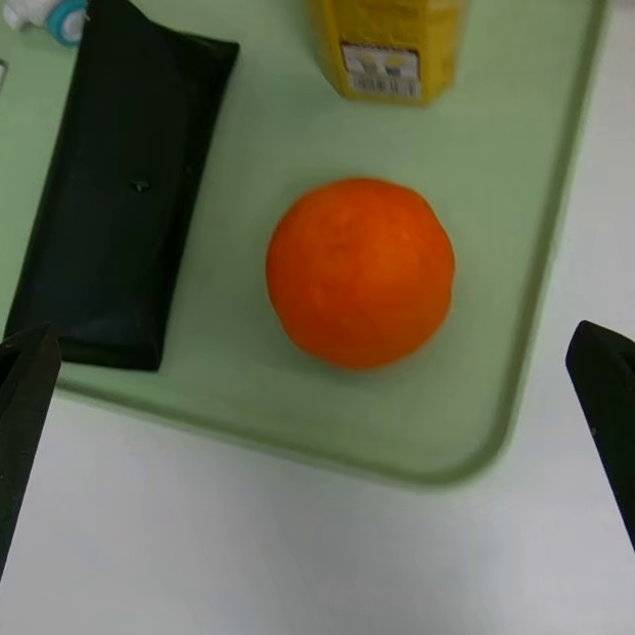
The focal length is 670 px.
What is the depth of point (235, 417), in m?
0.311
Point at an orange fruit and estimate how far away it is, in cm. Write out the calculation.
Location: (359, 254)
Edges: (323, 186), (399, 359)
Apparent size = √((399 − 323)² + (359 − 186)²) = 189 px
Physical size ≈ 6.9 cm
Distance = focal length × physical size ÷ apparent size = 670 × 6.9 ÷ 189 = 24.5 cm
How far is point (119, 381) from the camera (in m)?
0.325
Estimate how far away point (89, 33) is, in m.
0.298
